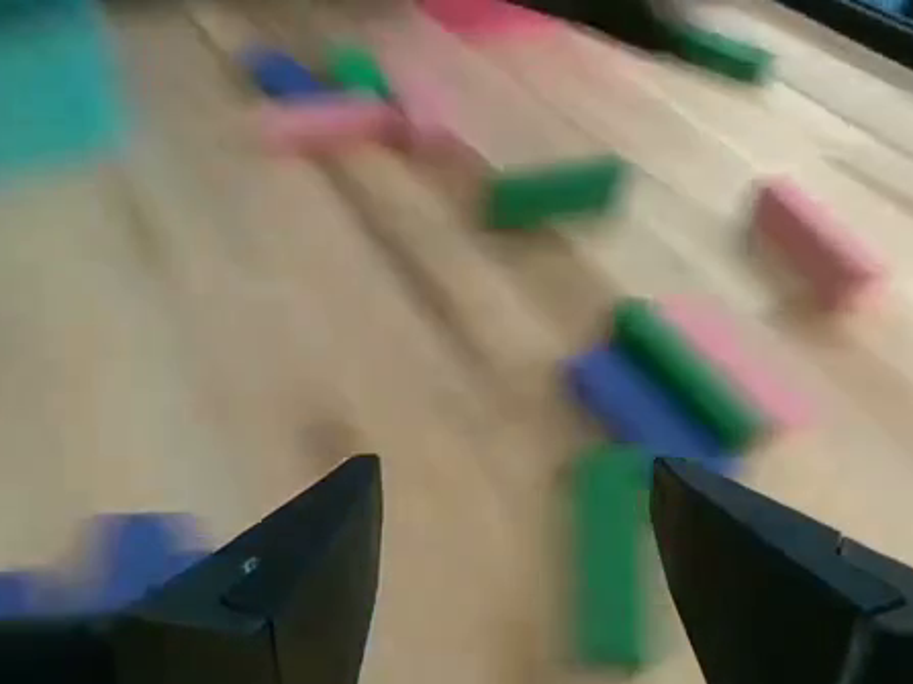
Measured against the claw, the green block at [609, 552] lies right.
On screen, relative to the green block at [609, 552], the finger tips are higher.
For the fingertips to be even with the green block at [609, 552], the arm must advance 84mm.
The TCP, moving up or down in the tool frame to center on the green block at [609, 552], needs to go 76mm down.
